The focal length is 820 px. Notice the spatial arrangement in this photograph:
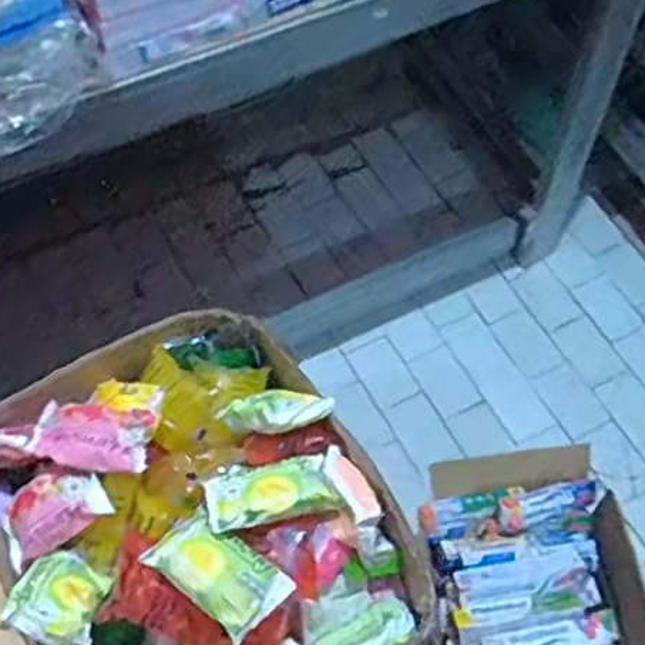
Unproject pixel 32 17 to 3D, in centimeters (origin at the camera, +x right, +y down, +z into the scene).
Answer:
(-28.5, -29.4, 86.4)

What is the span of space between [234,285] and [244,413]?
1117 mm

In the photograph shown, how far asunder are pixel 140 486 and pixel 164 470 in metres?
0.024

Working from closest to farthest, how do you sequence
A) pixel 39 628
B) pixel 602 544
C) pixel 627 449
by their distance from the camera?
pixel 39 628
pixel 602 544
pixel 627 449

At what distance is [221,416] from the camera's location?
0.719 meters

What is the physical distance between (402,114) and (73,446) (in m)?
1.309

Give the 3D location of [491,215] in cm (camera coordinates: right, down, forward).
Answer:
(35.8, -21.5, 175.2)

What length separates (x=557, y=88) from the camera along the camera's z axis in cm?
158.5

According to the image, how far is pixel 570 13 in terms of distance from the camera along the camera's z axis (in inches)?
57.08

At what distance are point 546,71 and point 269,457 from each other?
1.152 m

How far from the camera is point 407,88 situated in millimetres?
1764

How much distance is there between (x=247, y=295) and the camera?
181.9 centimetres

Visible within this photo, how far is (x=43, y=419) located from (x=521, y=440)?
1.039 m

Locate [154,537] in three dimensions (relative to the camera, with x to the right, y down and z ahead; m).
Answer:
(-0.135, 0.176, 0.656)

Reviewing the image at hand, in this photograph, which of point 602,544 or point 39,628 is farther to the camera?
point 602,544

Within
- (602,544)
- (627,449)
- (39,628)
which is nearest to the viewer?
(39,628)

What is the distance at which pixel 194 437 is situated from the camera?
0.732 m

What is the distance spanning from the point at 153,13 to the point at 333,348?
817 millimetres

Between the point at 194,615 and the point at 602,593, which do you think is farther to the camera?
the point at 602,593

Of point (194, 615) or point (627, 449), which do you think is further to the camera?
point (627, 449)

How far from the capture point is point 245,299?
1.819 metres

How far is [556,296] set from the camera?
168.2cm

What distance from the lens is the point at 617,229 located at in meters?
1.743
